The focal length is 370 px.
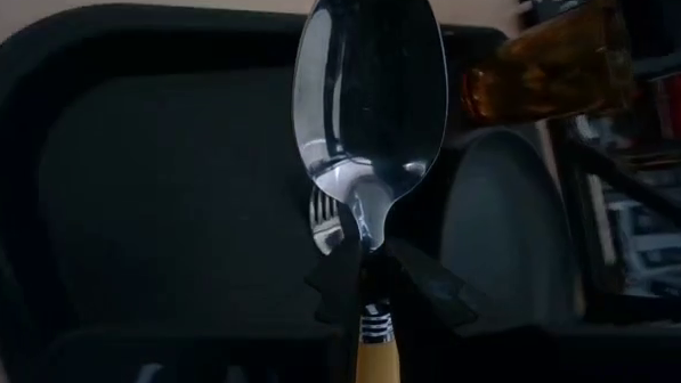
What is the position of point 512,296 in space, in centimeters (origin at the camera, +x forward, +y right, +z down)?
(35.1, 16.5, 10.1)

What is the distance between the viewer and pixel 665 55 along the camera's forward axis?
0.404 m

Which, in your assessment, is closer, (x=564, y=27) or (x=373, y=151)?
(x=373, y=151)

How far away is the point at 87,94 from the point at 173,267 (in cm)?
7.5

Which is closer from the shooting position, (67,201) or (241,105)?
(67,201)

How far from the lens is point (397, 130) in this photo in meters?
0.095

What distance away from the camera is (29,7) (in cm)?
13.3

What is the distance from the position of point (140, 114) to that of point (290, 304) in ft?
0.411

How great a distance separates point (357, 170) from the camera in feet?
0.309

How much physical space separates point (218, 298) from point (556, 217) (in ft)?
1.219

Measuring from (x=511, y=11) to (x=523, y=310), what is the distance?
1.164 feet

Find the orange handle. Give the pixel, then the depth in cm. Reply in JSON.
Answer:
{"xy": [377, 365], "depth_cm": 9.4}

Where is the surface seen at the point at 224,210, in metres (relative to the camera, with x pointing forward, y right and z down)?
(0.172, -0.054, 0.009)

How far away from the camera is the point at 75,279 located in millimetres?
132

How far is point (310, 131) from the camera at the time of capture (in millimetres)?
93

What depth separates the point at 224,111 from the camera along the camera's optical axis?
17.8 centimetres

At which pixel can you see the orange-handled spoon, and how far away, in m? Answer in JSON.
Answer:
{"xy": [369, 97], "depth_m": 0.092}

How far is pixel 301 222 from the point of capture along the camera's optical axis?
200 mm

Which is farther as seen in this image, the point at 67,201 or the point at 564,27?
the point at 564,27
